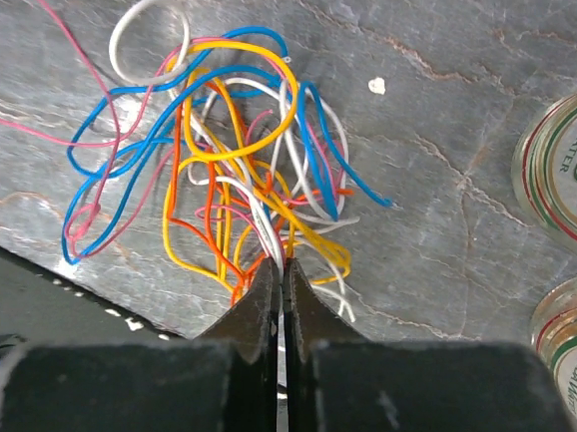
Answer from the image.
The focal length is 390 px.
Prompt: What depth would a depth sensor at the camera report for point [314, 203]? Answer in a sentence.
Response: From the lens, point [314, 203] is about 15.9cm away.

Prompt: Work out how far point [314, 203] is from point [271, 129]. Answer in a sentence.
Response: distance from point [314, 203] to point [271, 129] is roughly 3.6cm

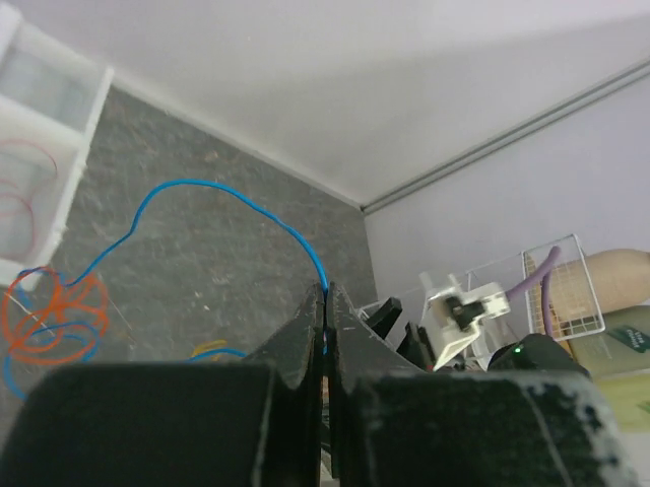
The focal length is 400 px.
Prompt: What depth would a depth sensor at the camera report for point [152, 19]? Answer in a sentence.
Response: From the lens, point [152, 19] is about 58.2cm away.

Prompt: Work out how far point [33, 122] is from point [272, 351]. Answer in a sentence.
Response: distance from point [33, 122] to point [272, 351] is roughly 51.6cm

